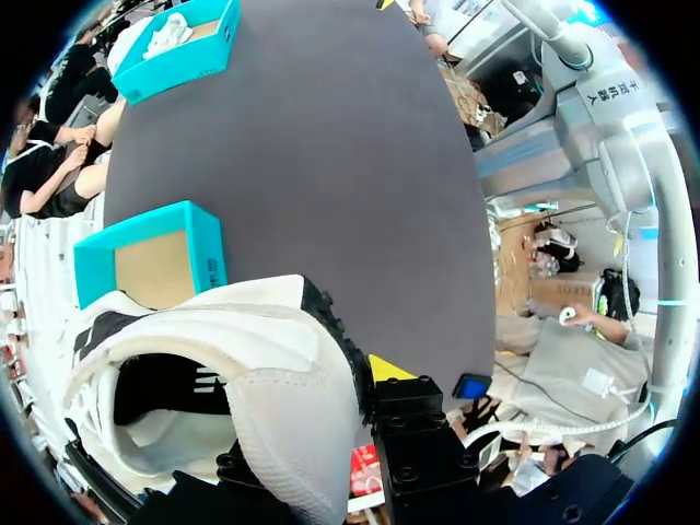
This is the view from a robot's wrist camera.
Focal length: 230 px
- the camera and the spot at pixel <317, 182> less than 19 centimetres apart? Answer yes or no.
- no
- depth of the spot at pixel <200, 112>
(in centimetres)
- 35.4 centimetres
- camera to the spot at pixel <486, 298> longer than camera to the spot at pixel <212, 163>? Answer yes or no.
- yes
- How far does the camera sit from the spot at pixel <365, 255>? (in centimetres)
- 45.7 centimetres
- I want to know how far the spot at pixel <463, 289> is from the camera. (in centimetres)
- 52.3 centimetres
